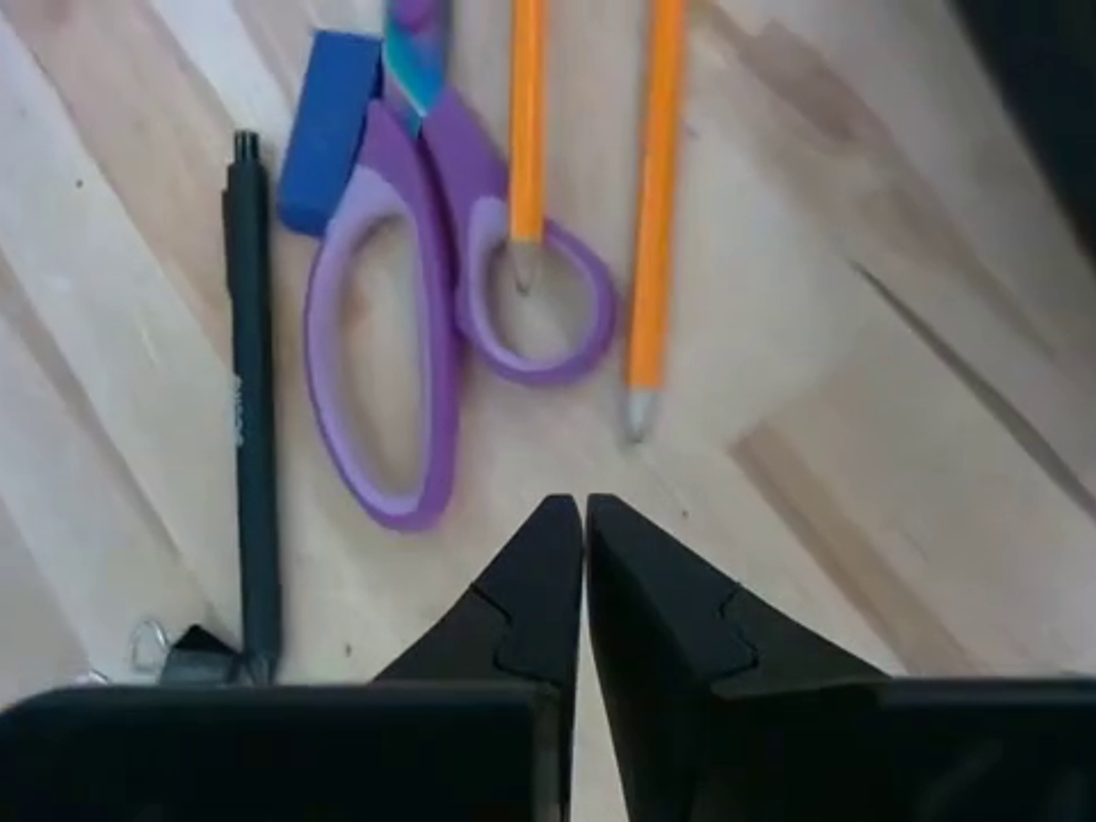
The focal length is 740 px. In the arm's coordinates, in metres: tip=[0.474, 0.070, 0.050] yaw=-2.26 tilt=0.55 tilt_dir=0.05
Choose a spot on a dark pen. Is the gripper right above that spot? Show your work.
Dark pen: at (254, 412)
Spot straight below the gripper: (671, 505)
Gap right in the picture ≈ -0.104 m
Gap up in the picture ≈ 0.021 m
Picture right, in the arm's axes = (cos(yaw), sin(yaw)) = (cos(-2.26), sin(-2.26)) = (-0.636, -0.772)
Picture up, in the arm's axes = (-sin(yaw), cos(yaw)) = (0.772, -0.636)
Move = gap right * picture right + gap up * picture up = -0.104 * (-0.636, -0.772) + 0.021 * (0.772, -0.636) = (0.082, 0.067) m
Target = tip + move = (0.474, 0.070) + (0.082, 0.067) = (0.556, 0.137) m
Distance to move = sqrt(0.082^2 + 0.067^2) = 0.106 m
Lined up (within 0.02 m)? 0.106 >= 0.02, so no
